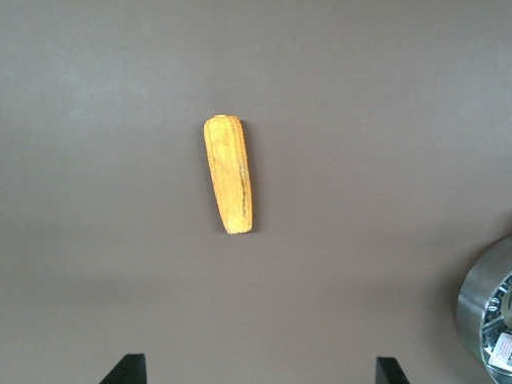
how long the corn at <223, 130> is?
Around 15.1 cm.
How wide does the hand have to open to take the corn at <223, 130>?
Around 4.8 cm.
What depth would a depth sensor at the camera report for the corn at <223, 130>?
Around 48.6 cm.
